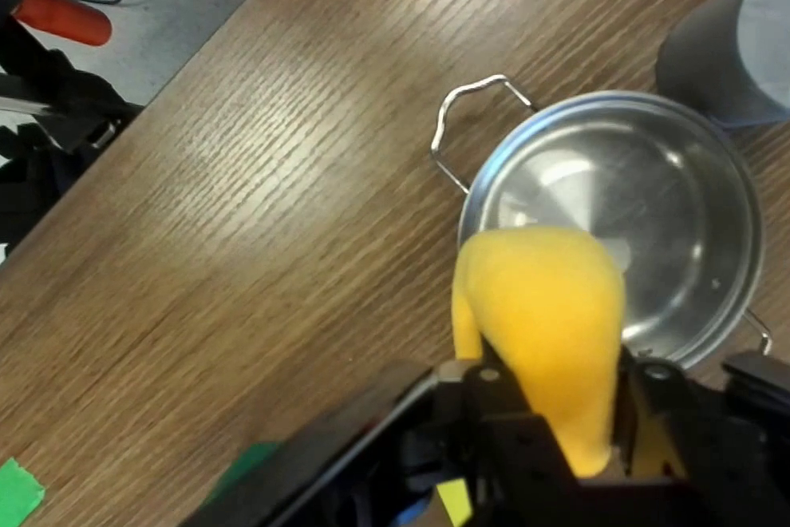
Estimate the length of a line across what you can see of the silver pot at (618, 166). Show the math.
Physical size ≈ 13.3 cm
Edges: (447, 95), (753, 289)
Size in the image = √((753 - 447)² + (289 - 95)²) = 362 px
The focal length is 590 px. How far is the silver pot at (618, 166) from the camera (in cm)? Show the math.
Depth = focal length · physical size / size in the image = 590 · 13.3 / 362 = 21.7 cm
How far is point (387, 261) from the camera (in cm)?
23.6
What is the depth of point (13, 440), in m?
0.259
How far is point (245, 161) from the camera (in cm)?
23.0
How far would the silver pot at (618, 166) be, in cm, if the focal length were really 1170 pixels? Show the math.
Depth = focal length · physical size / size in the image = 1170 · 13.3 / 362 = 43.0 cm
